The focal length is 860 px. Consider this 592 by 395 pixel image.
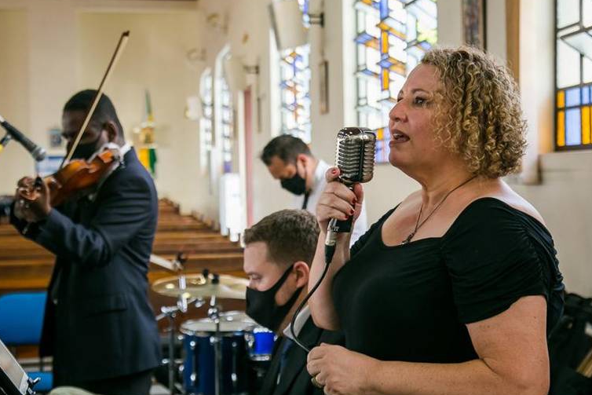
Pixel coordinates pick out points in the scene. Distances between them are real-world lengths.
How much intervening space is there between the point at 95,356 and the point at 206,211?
1355 cm

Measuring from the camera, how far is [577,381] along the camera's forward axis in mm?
2952

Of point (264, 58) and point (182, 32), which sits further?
point (182, 32)

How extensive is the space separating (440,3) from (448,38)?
0.23 meters

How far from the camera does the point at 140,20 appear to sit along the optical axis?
1943cm

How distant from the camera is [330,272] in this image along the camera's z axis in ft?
5.58

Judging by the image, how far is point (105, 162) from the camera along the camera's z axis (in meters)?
3.15

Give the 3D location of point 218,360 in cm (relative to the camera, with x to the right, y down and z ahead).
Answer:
(-38, 81, 427)

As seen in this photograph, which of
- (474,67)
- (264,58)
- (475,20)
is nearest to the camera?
(474,67)

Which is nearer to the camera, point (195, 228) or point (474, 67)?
point (474, 67)

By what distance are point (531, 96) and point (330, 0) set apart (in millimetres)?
3557

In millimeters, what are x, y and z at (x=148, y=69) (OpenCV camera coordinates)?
(-3345, -2908, 19545)

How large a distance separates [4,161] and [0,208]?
80.7 inches

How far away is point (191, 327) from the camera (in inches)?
175

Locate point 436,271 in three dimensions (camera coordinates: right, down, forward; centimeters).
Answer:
(23, 12, 139)

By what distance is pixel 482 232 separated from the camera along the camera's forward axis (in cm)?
135

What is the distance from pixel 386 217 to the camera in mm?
1703

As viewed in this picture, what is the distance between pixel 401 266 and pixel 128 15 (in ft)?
62.3

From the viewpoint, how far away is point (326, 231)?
167 cm

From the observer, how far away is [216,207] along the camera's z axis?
14.5 meters

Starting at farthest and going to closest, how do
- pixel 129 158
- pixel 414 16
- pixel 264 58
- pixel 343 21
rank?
pixel 264 58 → pixel 343 21 → pixel 414 16 → pixel 129 158

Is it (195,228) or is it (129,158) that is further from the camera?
(195,228)

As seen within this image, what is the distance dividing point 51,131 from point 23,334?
39.7ft
